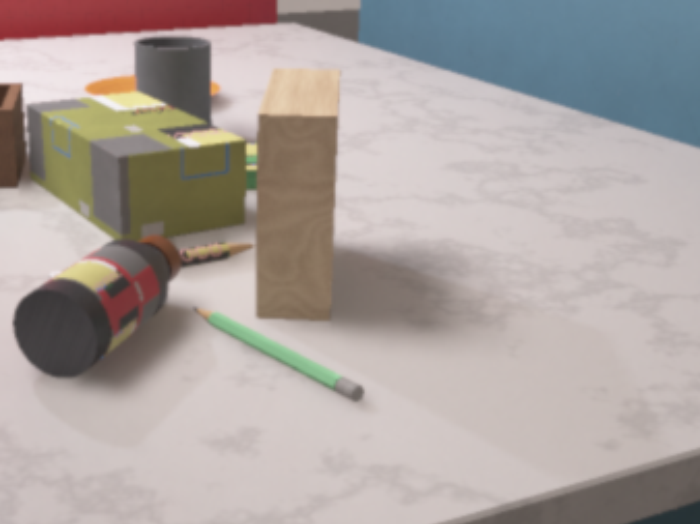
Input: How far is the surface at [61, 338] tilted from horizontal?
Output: 90 degrees
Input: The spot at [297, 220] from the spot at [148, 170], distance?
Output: 162 millimetres
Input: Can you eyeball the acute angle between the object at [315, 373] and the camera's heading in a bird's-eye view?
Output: 44 degrees
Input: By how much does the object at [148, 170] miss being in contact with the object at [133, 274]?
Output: 85 millimetres
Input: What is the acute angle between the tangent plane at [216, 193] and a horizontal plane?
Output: 90 degrees
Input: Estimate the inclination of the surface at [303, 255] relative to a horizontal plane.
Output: 90 degrees
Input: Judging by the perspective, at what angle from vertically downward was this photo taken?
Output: 70 degrees
